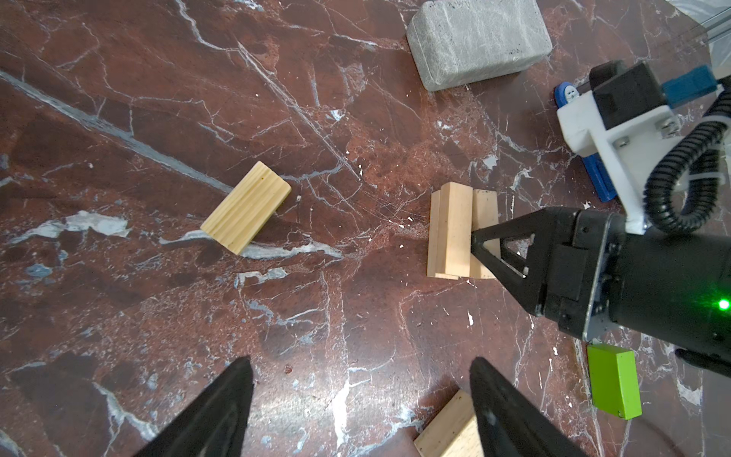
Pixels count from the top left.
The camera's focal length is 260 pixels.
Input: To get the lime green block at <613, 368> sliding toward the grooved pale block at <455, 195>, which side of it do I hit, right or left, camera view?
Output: Right.
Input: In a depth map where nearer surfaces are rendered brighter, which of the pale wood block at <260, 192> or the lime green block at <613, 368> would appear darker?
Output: The lime green block.
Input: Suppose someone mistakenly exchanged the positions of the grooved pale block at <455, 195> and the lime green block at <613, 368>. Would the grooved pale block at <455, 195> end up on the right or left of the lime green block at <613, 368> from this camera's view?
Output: Right.
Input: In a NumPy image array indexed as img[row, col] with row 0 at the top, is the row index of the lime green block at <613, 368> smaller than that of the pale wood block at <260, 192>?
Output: No.
